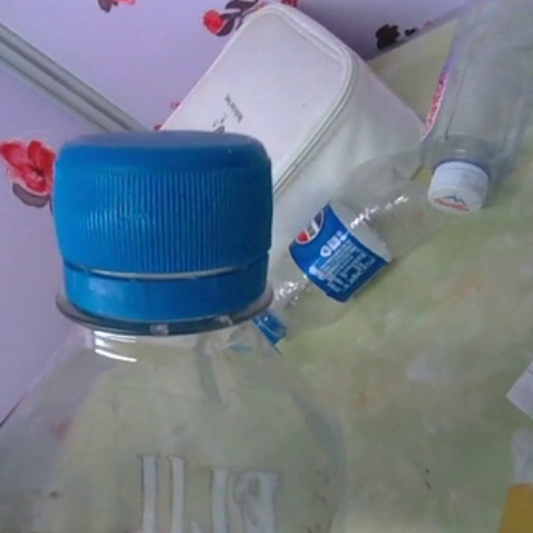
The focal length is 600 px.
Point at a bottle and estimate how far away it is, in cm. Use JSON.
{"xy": [487, 83], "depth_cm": 35.8}
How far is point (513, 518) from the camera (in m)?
0.09
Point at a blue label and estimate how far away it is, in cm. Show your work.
Location: (330, 254)
Edges: (306, 229), (363, 285)
Size in pixels = sqrt((363 - 306)**2 + (285 - 229)**2) = 80 px
Physical size ~ 5.3 cm
Depth = focal length * physical size / size in pixels = 600 * 5.3 / 80 = 39.8 cm
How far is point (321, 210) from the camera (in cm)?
40.9
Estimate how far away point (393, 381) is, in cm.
36.3
